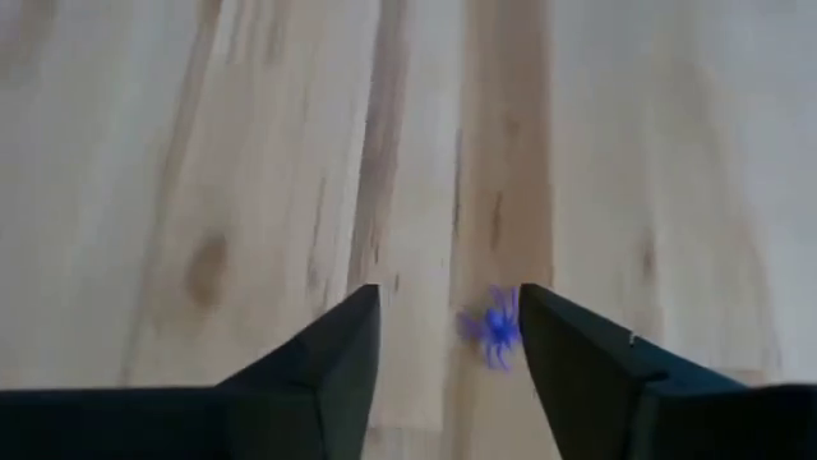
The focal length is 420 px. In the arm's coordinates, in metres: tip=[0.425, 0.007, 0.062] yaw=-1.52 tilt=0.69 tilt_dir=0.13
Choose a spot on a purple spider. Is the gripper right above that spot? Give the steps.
Purple spider: pixel (494, 331)
Where the gripper would land: (453, 325)
Gap right in the picture ≈ 0.018 m
Gap up in the picture ≈ -0.003 m
Picture right, in the arm's axes = (cos(yaw), sin(yaw)) = (cos(-1.52), sin(-1.52)) = (0.051, -0.999)
Picture up, in the arm's axes = (-sin(yaw), cos(yaw)) = (0.999, 0.051)
Move = gap right × picture right + gap up × picture up = 0.018 × (0.051, -0.999) + (-0.003) × (0.999, 0.051) = (-0.002, -0.018) m
Target = tip + move = (0.425, 0.007) + (-0.002, -0.018) = (0.423, -0.011) m
Distance to move = √((-0.002)² + (-0.018)²) = 0.018 m
Lined up (within 0.02 m)? 0.018 < 0.02, so yes
